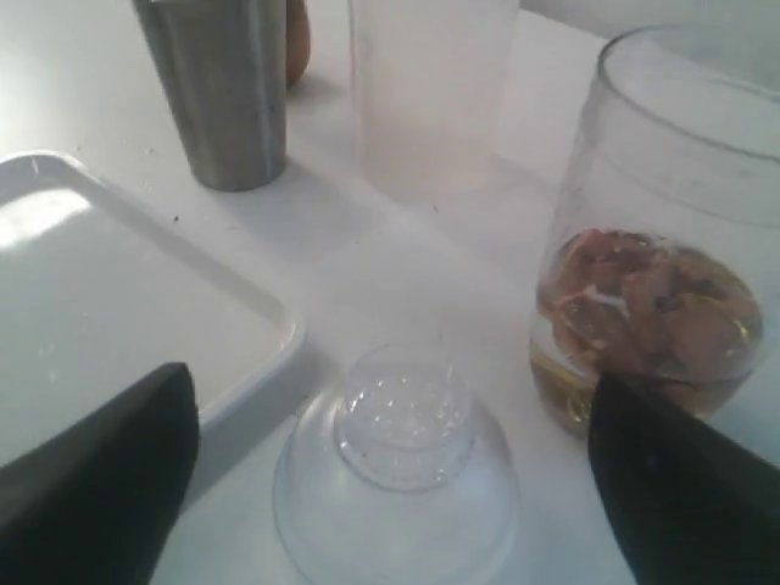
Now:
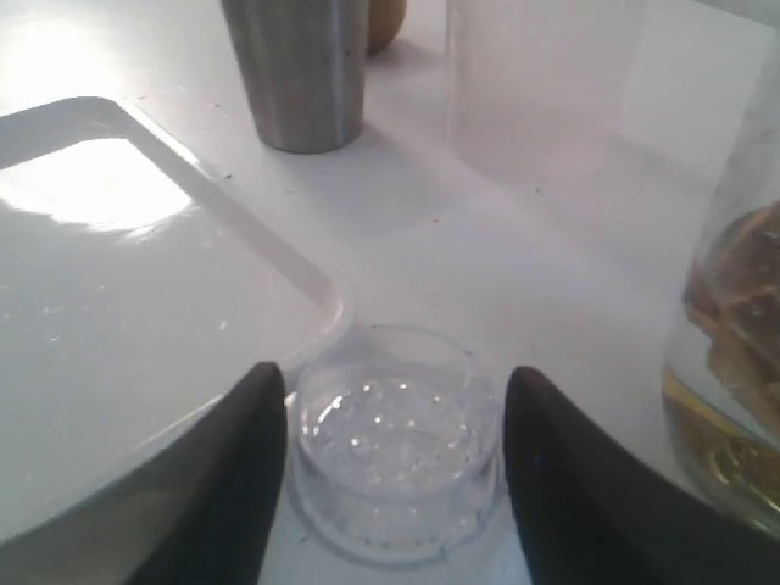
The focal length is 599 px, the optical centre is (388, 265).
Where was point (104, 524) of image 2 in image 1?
on the gripper
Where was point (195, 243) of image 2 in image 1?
[159, 281]
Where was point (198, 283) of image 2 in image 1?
[168, 316]
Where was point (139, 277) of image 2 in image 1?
[117, 316]
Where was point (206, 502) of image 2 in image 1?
on the gripper
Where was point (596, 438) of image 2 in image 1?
on the gripper
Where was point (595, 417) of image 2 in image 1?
[485, 384]
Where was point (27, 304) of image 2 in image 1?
[24, 349]
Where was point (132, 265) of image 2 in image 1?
[108, 306]
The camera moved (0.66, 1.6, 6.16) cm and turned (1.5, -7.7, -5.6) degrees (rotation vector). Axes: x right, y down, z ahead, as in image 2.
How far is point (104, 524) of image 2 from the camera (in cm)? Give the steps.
Same point in image 1: it moves with the camera, so can't triangulate
Estimated depth ≈ 6.7 cm
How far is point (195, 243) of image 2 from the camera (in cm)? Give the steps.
Same point in image 1: (159, 281)
Lens distortion: small
Corrected for the turn = (159, 281) rotated by (-1.5, 7.7, 5.6) degrees = (246, 278)
Disparity in x = 246 − 195 = 51 px
Pixels from centre = 246 − 388 = -142 px
Depth = (focal length × move right − pixels from centre × move ahead) / disparity = (599 × 0.66 − (-142) × 6.16) / 51 = (395.34 − (-874.72)) / 51 = 1270.06 / 51 = 24.9 cm
